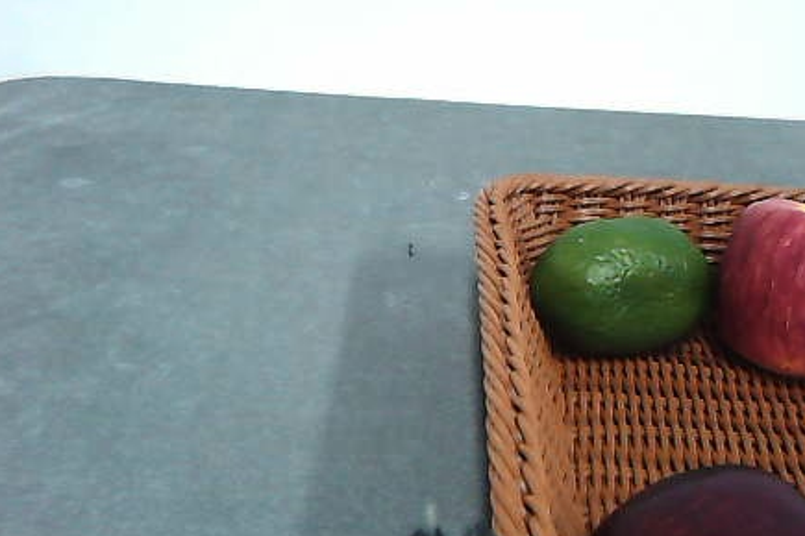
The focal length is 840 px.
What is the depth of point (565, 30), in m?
0.689
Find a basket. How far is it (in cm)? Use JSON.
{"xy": [582, 429], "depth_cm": 32.4}
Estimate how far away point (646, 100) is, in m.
0.721
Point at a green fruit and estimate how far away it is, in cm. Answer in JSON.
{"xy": [619, 285], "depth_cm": 33.7}
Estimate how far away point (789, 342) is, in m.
0.334
